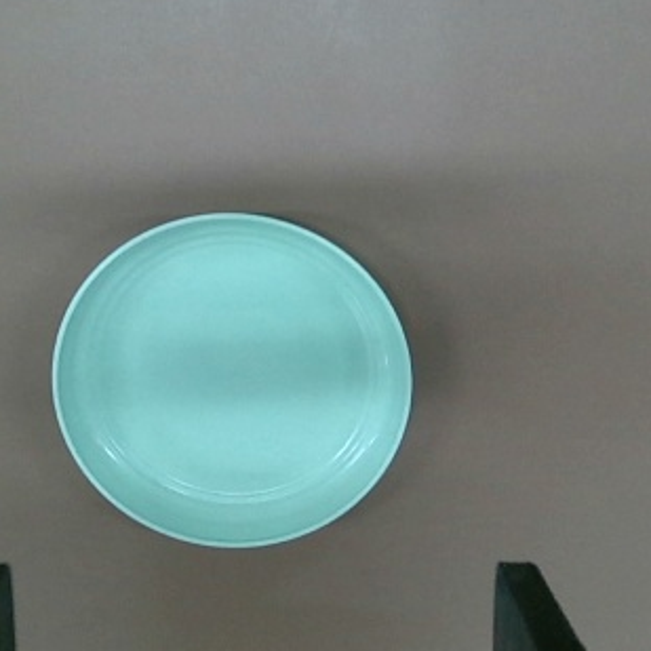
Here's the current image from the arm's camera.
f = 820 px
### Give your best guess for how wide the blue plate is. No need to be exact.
around 197 mm

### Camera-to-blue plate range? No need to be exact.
around 474 mm

